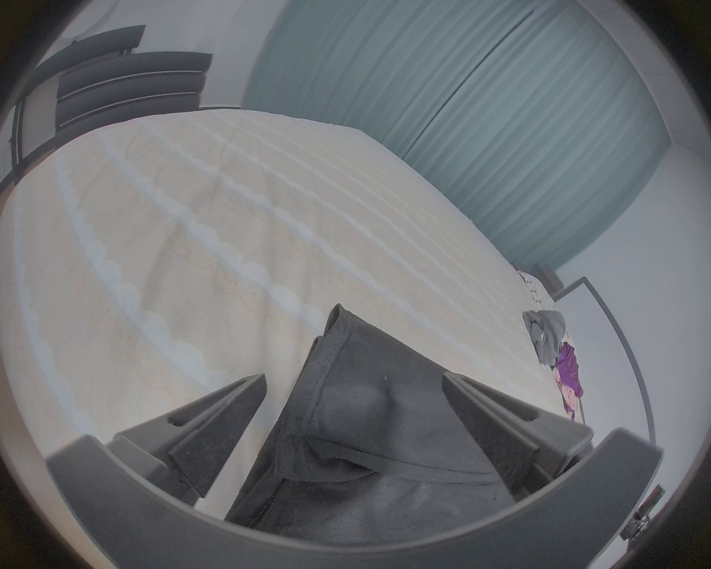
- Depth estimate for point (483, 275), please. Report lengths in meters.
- 0.486 m.
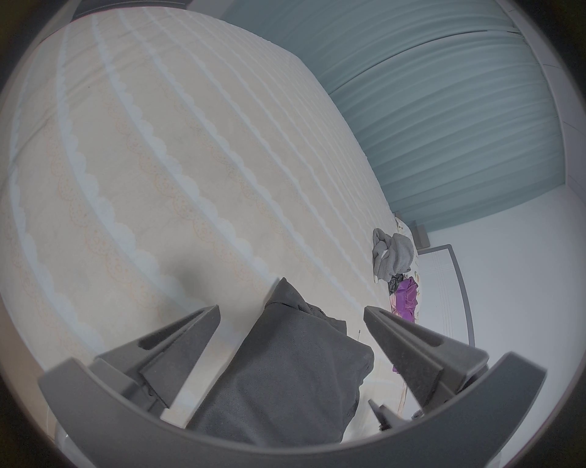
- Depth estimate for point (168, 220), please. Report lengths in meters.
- 0.118 m.
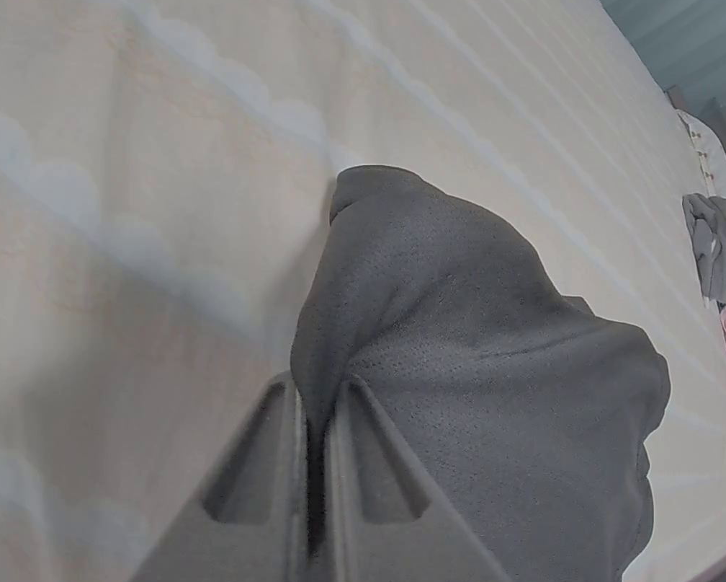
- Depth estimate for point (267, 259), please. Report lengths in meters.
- 0.124 m.
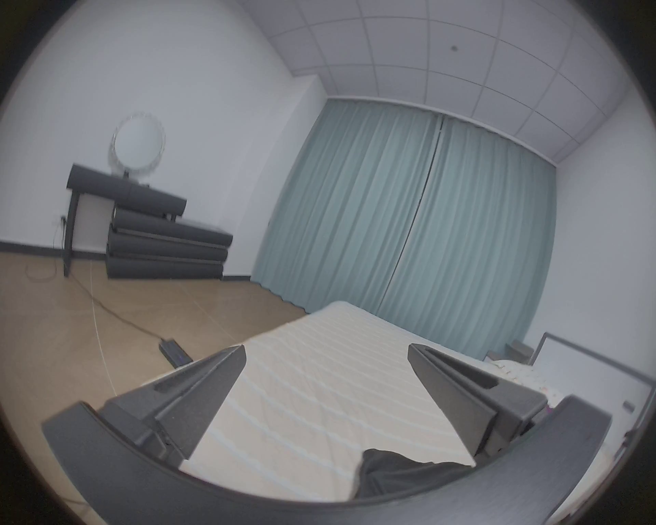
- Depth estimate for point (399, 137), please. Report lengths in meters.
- 1.722 m.
